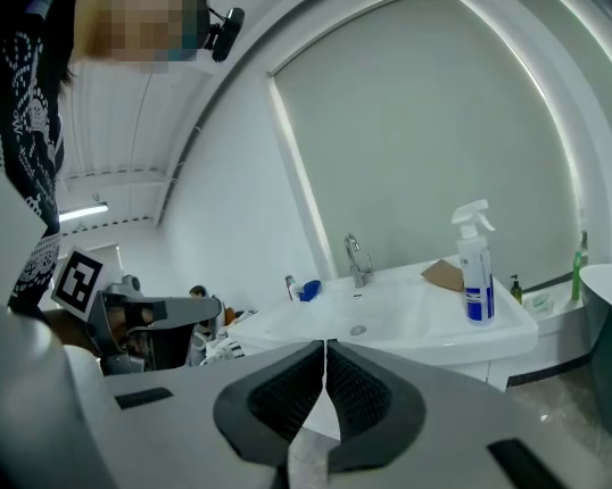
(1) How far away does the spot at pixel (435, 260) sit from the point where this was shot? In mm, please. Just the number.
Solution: 597
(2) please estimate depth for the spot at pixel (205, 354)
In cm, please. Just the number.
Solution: 124.8
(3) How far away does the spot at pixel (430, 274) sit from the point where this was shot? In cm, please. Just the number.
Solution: 54.0
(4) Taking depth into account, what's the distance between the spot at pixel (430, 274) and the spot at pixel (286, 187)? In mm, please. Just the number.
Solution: 906
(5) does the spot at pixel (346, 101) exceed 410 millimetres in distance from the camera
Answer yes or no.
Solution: Yes
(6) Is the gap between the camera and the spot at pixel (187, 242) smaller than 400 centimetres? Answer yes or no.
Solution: Yes
